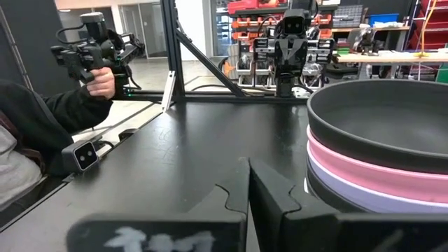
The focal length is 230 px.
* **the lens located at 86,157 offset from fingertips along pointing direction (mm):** 272
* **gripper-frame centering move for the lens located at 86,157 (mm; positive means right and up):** (-266, -142)
